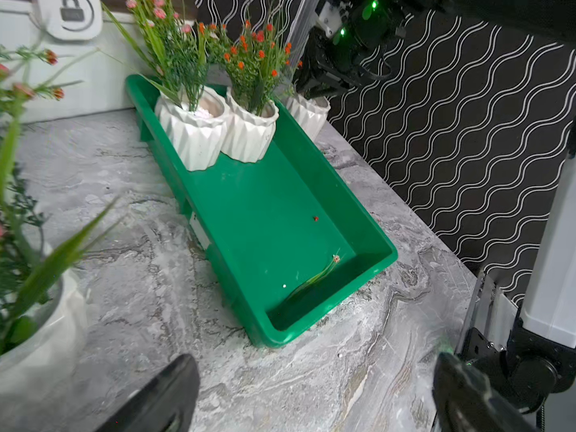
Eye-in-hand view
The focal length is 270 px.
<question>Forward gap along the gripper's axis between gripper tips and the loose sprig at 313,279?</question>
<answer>23.4 centimeters.</answer>
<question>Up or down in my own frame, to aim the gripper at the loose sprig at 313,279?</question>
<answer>Down.</answer>
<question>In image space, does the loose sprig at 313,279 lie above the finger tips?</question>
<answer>Yes.</answer>
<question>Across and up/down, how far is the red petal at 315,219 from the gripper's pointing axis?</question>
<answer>Left by 0.3 centimeters, down by 11.2 centimeters.</answer>
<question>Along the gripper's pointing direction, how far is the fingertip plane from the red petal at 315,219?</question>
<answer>33.8 centimeters.</answer>
